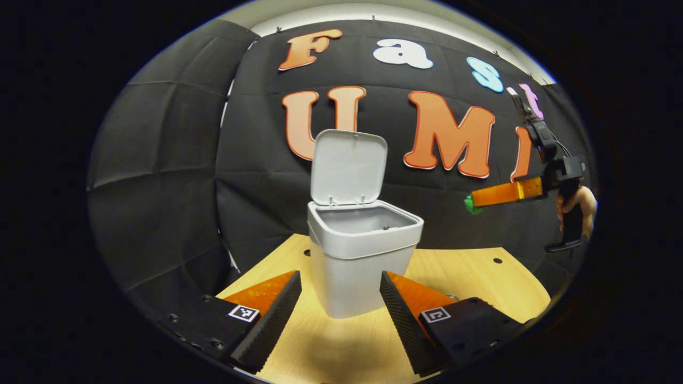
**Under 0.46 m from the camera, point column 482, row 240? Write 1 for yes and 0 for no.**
0

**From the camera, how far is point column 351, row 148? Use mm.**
431 mm

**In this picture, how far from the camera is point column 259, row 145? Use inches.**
24.7 in

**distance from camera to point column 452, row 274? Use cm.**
48.7 cm

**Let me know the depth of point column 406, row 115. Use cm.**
50.8 cm

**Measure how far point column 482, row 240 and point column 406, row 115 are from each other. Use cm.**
72.4 cm

